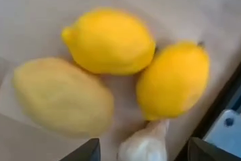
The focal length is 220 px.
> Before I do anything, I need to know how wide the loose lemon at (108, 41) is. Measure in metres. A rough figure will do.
I'd put it at 0.04m.
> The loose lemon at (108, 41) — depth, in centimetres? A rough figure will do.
Its depth is about 15cm.
